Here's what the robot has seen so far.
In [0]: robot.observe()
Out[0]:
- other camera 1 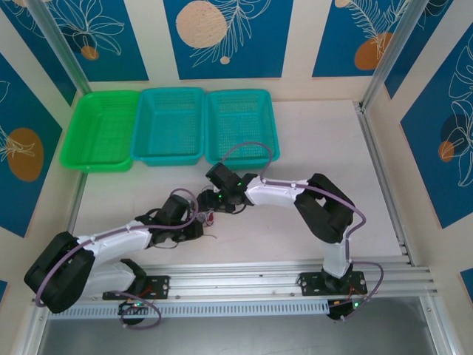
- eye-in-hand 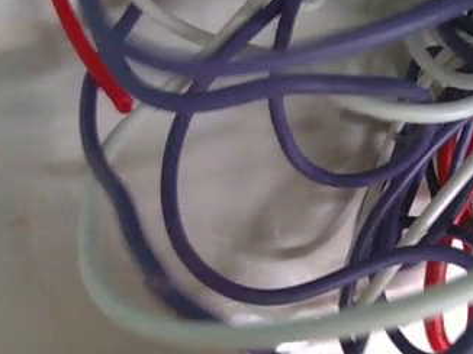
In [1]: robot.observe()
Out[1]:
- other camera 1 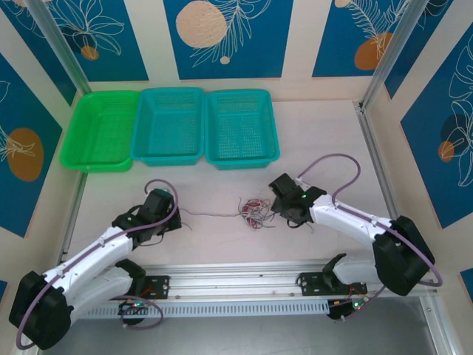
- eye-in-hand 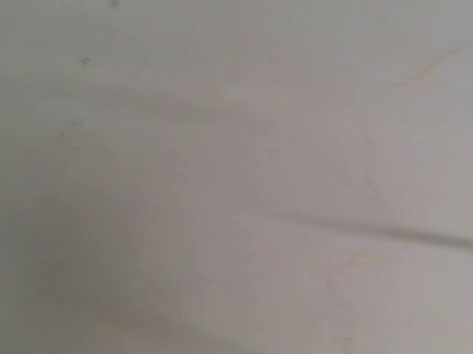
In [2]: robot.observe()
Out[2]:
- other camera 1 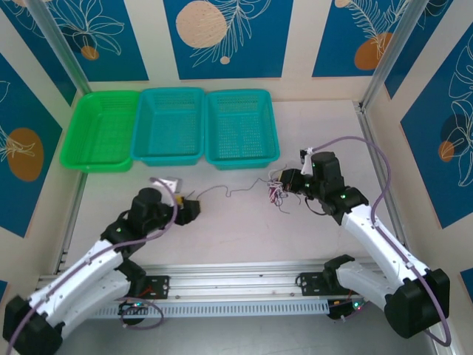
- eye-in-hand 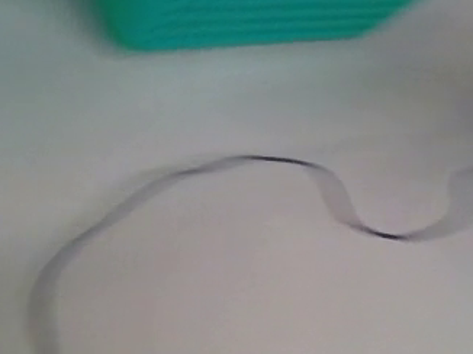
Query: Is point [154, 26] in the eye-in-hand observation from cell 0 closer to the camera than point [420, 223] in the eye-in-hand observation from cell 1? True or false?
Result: true
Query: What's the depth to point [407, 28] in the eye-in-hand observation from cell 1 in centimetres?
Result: roughly 17 cm
